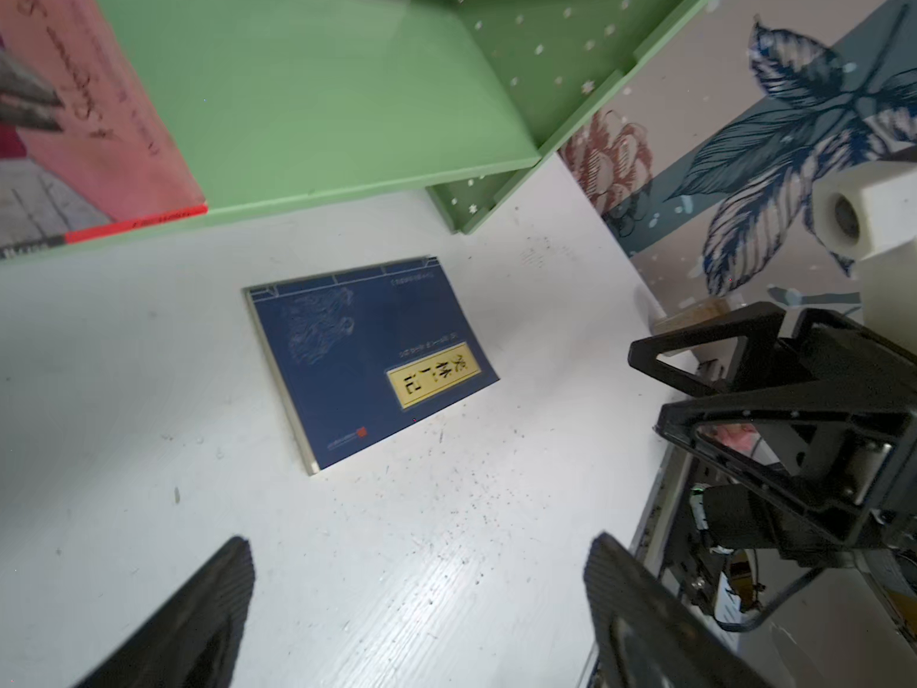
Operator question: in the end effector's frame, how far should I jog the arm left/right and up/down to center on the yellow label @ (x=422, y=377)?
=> Right by 0.4 cm, then down by 9.6 cm.
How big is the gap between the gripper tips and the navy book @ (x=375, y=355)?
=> 22.6 cm.
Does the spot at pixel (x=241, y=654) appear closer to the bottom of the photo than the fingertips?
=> Yes.
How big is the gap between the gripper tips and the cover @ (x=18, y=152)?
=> 17.0 cm.
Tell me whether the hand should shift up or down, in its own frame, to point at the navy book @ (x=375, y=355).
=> Down.
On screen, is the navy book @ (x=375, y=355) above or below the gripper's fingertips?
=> Above.
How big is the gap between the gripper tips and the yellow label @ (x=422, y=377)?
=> 23.6 cm.
